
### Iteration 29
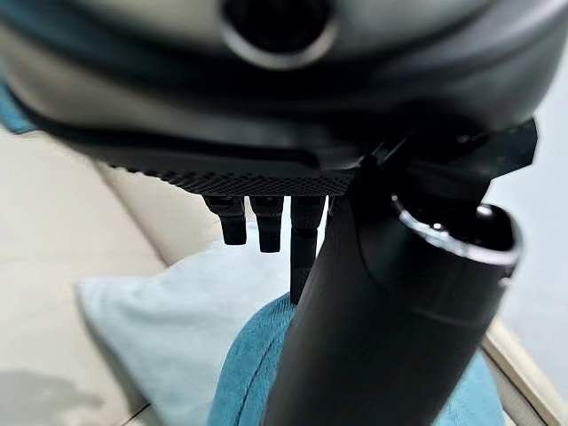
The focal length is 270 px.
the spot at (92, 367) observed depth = 0.292 metres
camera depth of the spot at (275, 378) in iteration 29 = 0.096 metres

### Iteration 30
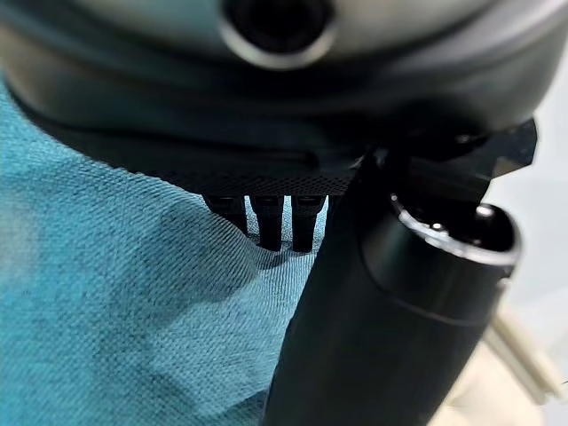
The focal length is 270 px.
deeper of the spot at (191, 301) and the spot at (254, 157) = The spot at (191, 301)
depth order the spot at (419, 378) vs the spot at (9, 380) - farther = The spot at (9, 380)
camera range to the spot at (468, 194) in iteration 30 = 0.065 metres
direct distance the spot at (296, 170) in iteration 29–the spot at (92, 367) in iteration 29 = 0.358 metres
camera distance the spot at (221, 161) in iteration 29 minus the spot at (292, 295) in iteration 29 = -0.101 metres
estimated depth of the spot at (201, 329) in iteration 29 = 0.297 metres
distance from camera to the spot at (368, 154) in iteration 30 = 0.067 metres
